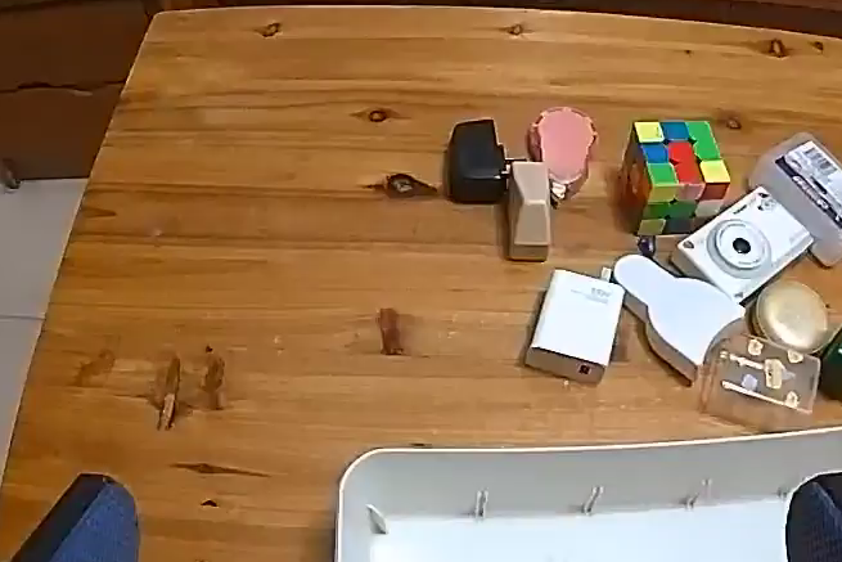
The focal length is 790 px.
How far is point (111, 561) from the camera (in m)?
0.098
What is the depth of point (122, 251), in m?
0.488
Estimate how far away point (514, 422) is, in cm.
43.3
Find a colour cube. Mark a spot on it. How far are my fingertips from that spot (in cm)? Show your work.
Where the fingertips would meet: pixel (453, 463), depth ≈ 13.1 cm
Colour cube: pixel (678, 178), depth ≈ 46.5 cm
Forward = object depth − fingertip depth = 46.5 − 13.1 = 33.4 cm
Right of the fingertips ≈ 13.6 cm
Down from the fingertips ≈ -8.3 cm
Straight-line distance = √(forward² + right² + down²) = √(33.4² + 13.6² + (-8.3)²) = 37.0 cm
